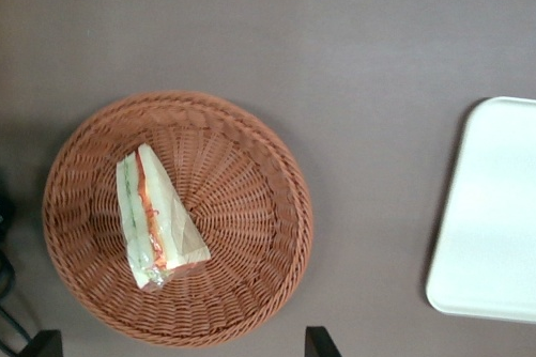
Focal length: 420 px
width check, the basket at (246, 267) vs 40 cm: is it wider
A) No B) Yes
A
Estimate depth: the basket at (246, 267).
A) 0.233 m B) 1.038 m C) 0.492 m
C
